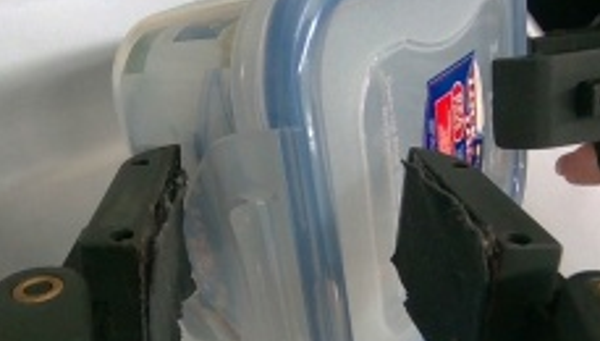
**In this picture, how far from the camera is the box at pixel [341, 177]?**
Around 3.9 inches

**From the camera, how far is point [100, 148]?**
Around 6.6 inches

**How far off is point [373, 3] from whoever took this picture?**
Around 4.1 inches

